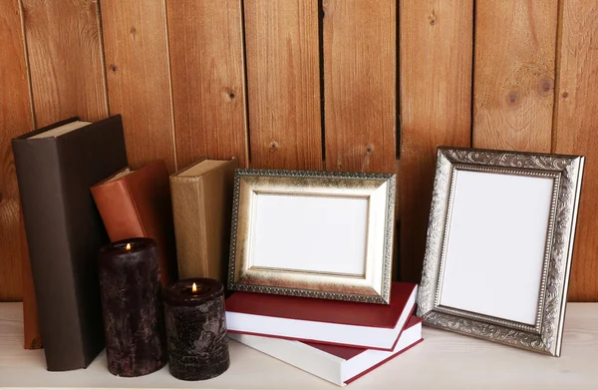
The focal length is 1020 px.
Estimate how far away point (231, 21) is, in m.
1.302
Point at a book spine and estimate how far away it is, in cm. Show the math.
Location: (49, 249)
Opposite edges: (33, 140), (67, 369)
Size in pixels = sqrt((67 - 33)**2 + (369 - 140)**2) = 232 px
Real size ~ 26.3 cm
Distance from the camera = focal length * real size / size in pixels = 1020 * 26.3 / 232 = 115.6 cm
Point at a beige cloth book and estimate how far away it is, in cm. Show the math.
Location: (203, 217)
Opposite edges: (200, 276), (205, 160)
Size in pixels = sqrt((205 - 200)**2 + (276 - 160)**2) = 116 px
Real size ~ 14.1 cm
Distance from the camera = focal length * real size / size in pixels = 1020 * 14.1 / 116 = 124.0 cm
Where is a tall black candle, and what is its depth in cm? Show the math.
Location: (133, 307)
Opposite edges: (128, 239), (137, 375)
Size in pixels = sqrt((137 - 128)**2 + (375 - 239)**2) = 136 px
Real size ~ 15.3 cm
Distance from the camera = focal length * real size / size in pixels = 1020 * 15.3 / 136 = 114.8 cm
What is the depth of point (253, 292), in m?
1.250
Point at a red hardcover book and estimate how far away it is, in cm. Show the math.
Location: (322, 318)
Opposite edges: (226, 316), (408, 318)
Size in pixels = sqrt((408 - 226)**2 + (318 - 316)**2) = 182 px
Real size ~ 21.0 cm
Distance from the camera = focal length * real size / size in pixels = 1020 * 21.0 / 182 = 117.7 cm
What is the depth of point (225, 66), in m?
1.317
